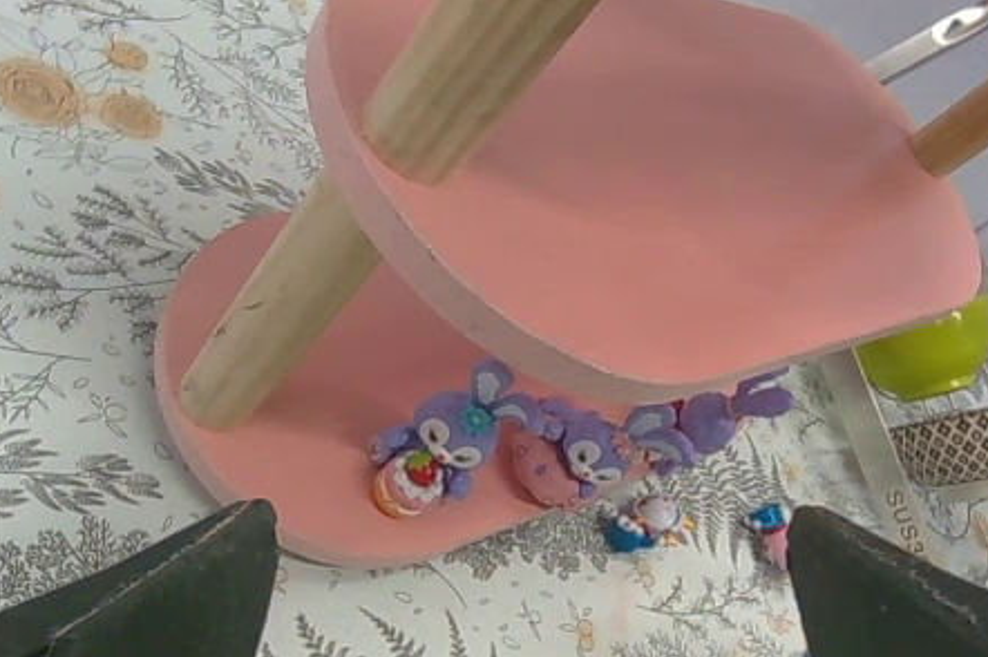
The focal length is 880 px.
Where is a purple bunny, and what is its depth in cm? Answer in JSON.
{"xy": [454, 425], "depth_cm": 35.9}
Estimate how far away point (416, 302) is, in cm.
44.4
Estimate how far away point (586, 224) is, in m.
0.27
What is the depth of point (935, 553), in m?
0.63
